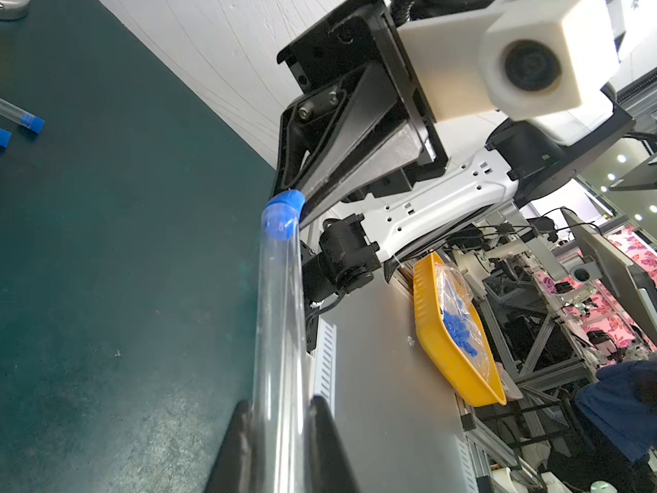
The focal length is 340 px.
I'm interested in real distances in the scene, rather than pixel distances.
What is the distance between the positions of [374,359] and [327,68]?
1.768 ft

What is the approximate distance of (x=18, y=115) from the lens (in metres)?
0.324

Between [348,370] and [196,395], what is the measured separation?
28.1 cm

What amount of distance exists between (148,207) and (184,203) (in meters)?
0.061

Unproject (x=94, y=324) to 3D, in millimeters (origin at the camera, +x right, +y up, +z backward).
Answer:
(-220, -69, -298)

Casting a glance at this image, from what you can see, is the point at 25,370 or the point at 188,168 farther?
the point at 188,168

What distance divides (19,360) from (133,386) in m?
0.094

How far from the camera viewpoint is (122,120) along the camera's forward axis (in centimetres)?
45.6

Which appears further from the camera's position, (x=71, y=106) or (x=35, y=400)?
(x=71, y=106)

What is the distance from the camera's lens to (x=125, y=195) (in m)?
0.395

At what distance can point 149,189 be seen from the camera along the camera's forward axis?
43.0 cm

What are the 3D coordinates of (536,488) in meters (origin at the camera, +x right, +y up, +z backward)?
(0.441, -0.491, -0.867)

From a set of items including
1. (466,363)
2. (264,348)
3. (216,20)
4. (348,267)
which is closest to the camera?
(264,348)

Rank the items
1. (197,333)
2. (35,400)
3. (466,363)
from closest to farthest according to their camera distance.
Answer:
(35,400) → (197,333) → (466,363)

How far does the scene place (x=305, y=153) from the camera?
193mm

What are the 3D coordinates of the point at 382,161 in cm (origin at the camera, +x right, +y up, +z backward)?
(2.5, 4.0, -17.7)

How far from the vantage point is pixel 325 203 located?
170 millimetres

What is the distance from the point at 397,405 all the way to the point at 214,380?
0.367 metres

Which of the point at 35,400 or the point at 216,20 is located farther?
the point at 216,20

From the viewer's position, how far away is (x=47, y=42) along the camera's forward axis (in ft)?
1.365

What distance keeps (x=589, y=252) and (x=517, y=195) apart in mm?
406

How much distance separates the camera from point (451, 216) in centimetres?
51.6

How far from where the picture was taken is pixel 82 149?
37.7cm
